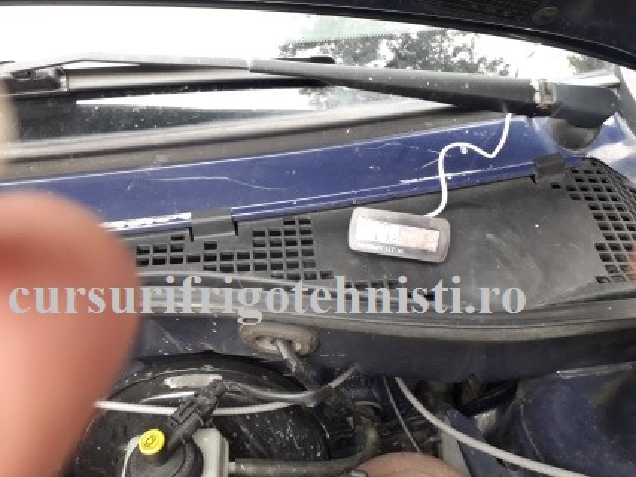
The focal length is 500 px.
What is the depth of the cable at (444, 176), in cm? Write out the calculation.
Edges: (510, 127), (425, 215)
Actual size: about 11.6 cm
Size in pixels = sqrt((510 - 425)^2 + (215 - 127)^2) = 122 px
Depth = focal length * actual size / size in pixels = 500 * 11.6 / 122 = 47.5 cm
